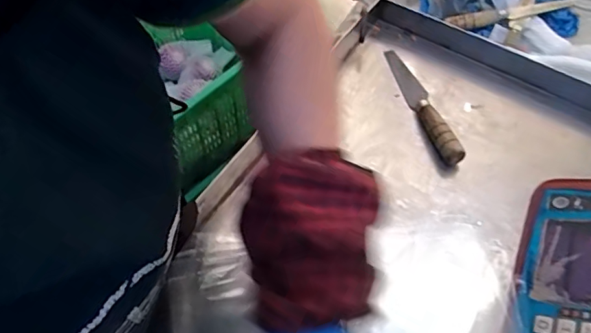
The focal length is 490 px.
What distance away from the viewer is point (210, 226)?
55.1 cm

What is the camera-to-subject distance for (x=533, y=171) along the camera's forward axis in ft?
1.84

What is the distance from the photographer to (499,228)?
53.1 centimetres

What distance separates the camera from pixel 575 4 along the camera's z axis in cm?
73.4

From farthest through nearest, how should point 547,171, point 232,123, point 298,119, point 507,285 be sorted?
point 232,123 → point 547,171 → point 507,285 → point 298,119

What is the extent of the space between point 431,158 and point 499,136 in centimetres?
9.3

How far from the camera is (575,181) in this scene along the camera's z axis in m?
0.53

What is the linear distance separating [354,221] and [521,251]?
0.28m

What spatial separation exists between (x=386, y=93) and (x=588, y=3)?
39.7cm

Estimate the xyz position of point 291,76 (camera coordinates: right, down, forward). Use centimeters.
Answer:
(-0.3, -6.0, 32.5)

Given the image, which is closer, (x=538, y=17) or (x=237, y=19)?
(x=237, y=19)

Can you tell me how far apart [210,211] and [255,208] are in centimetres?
25.0

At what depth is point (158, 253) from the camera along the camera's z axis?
25.4 centimetres

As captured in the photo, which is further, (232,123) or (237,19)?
(232,123)

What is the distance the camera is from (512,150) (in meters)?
0.58

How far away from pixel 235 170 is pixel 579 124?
45.3 cm

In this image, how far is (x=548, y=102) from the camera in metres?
0.64

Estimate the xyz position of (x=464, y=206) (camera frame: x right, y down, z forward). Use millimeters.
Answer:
(192, 45, 543)

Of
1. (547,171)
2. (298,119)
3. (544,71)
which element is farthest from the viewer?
(544,71)

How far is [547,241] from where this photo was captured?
49.7 centimetres

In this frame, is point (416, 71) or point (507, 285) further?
point (416, 71)

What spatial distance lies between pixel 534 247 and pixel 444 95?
9.06 inches

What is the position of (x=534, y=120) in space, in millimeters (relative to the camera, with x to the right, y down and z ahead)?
(312, -60, 620)
